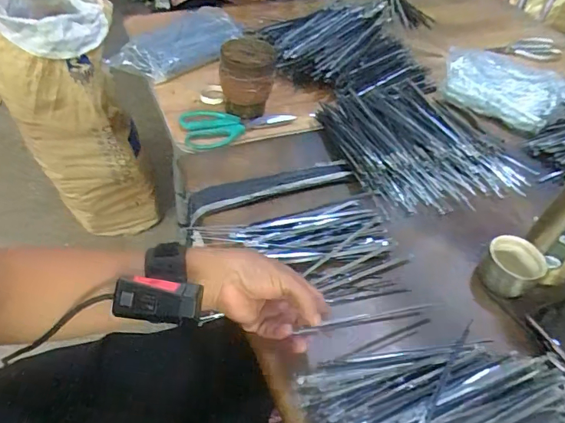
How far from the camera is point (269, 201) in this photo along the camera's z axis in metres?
0.61

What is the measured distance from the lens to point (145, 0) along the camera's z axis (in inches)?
76.04

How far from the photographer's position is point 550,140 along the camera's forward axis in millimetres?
745

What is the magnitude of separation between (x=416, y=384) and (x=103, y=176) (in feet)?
3.07

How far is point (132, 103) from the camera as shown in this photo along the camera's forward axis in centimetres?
138.0

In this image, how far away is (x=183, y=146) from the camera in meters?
0.68

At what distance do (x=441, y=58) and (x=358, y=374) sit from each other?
71.6 centimetres

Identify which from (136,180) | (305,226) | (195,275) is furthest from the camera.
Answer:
(136,180)

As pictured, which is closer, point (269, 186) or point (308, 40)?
point (269, 186)

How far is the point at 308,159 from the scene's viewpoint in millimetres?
674

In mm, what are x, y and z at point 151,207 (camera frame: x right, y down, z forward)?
(-378, -12, 1283)

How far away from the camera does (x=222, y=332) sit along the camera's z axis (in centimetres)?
77.6

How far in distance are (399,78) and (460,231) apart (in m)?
0.34

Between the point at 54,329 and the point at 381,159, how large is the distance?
1.479 feet

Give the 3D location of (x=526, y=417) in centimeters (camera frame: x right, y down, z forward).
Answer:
(20.8, 17.6, 39.4)

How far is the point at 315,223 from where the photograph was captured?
1.869 feet

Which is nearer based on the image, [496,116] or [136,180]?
[496,116]

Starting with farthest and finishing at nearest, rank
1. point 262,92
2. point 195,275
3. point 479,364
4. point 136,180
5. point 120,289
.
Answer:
point 136,180 → point 262,92 → point 479,364 → point 195,275 → point 120,289

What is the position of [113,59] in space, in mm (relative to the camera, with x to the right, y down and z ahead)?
(-295, -267, 778)

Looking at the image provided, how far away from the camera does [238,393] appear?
79.8 centimetres

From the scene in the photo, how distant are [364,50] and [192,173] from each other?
0.41m

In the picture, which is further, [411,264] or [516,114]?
[516,114]

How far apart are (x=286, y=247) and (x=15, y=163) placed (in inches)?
54.55
